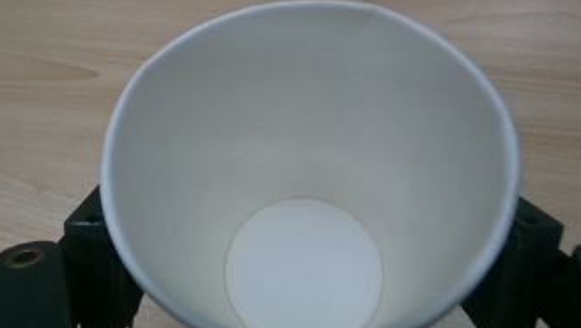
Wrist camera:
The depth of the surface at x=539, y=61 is 6.9 inches.
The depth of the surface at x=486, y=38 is 7.2 inches.
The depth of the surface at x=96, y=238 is 2.6 inches.
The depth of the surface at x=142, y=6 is 8.1 inches.
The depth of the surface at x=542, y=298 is 2.9 inches.
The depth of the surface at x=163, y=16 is 7.9 inches.
